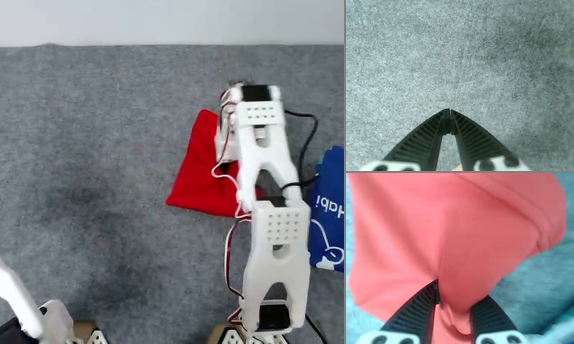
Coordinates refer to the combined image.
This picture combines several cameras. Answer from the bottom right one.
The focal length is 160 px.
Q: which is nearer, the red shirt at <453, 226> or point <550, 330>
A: The red shirt at <453, 226>
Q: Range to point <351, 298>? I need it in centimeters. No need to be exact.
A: 17 cm
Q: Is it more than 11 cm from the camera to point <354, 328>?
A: Yes
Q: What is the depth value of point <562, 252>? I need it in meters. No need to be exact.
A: 0.13 m
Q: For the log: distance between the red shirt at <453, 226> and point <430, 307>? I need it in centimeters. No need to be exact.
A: 6 cm
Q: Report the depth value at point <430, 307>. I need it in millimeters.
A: 100 mm
